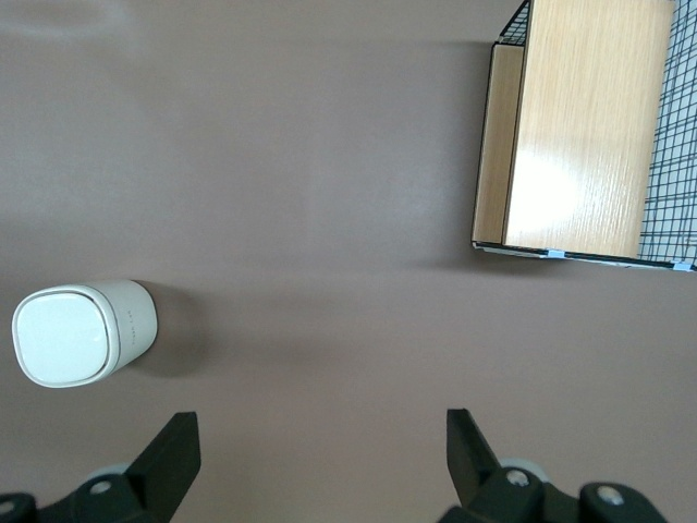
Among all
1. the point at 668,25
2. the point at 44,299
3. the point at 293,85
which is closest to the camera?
the point at 668,25

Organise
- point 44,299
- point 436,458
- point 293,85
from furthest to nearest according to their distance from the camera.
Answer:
point 436,458 → point 293,85 → point 44,299

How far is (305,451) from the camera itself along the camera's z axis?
67.7cm

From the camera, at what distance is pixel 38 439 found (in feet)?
2.245

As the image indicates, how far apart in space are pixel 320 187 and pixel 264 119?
0.438 ft

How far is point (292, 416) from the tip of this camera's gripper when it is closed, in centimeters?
56.0

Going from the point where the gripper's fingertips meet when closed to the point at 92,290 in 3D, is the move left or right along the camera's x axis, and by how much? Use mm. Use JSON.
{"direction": "left", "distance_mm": 329}

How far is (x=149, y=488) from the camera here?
4.17 inches

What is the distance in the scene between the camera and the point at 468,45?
61.4 centimetres

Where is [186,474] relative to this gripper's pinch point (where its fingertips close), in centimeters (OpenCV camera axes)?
(-4.2, 1.2, -2.6)

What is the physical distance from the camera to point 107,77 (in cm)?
63.1

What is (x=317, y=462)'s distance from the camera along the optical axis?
0.678 meters

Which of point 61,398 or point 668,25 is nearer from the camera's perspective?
point 668,25

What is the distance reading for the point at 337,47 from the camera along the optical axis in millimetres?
619

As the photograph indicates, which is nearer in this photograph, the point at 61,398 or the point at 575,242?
the point at 575,242

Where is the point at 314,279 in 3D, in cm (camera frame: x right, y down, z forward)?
(-6.1, 2.7, 65.2)

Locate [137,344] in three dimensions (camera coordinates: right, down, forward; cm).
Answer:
(-30.9, 11.9, 59.8)

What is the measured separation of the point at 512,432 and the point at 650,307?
0.289 m

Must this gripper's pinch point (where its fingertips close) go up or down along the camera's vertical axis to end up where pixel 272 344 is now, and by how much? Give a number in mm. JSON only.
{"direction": "down", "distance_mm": 77}

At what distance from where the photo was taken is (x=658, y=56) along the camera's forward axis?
480 millimetres

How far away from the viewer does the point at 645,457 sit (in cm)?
66.4

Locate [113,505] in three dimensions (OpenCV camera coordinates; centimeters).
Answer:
(-5.1, 5.1, 8.8)

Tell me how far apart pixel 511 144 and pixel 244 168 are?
39.2 centimetres

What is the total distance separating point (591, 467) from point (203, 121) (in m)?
0.819

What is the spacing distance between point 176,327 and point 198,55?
1.375 feet

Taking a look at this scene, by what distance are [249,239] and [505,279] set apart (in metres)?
0.399

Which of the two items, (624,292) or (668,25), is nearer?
(668,25)
